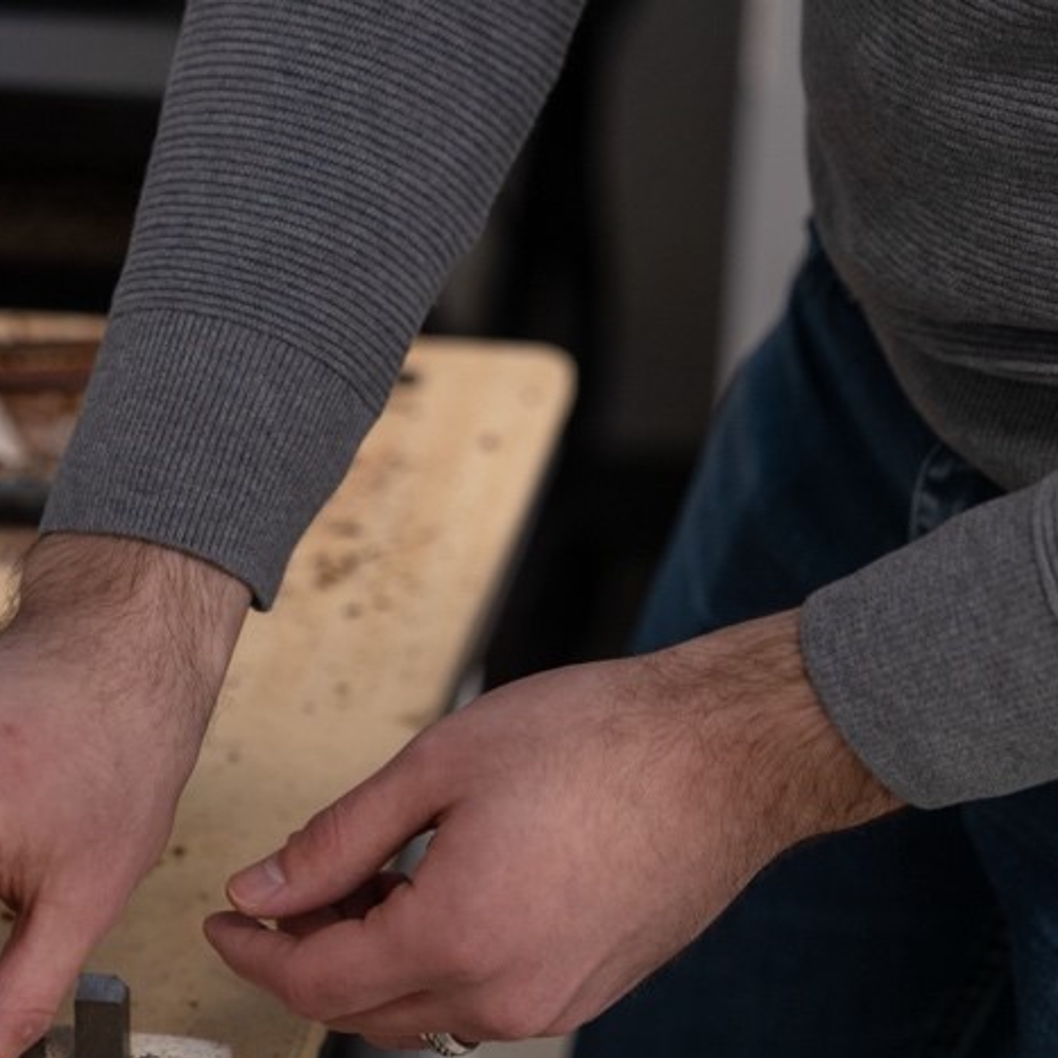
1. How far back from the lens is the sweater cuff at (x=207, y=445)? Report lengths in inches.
44.6 inches
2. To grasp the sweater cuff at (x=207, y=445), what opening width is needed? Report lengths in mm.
80 millimetres
